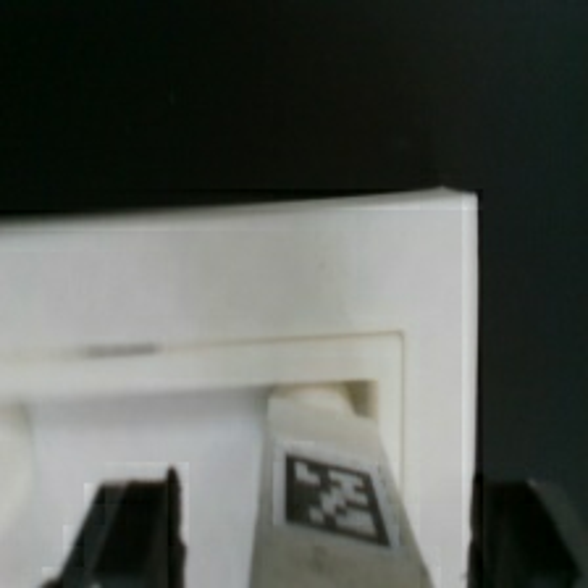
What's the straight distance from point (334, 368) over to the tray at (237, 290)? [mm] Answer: 30 mm
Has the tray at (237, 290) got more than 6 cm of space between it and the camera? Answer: Yes
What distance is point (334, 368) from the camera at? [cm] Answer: 11.7 cm
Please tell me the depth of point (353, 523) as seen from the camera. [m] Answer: 0.085 m
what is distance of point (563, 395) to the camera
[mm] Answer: 146 mm
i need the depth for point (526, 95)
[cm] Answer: 13.7 cm
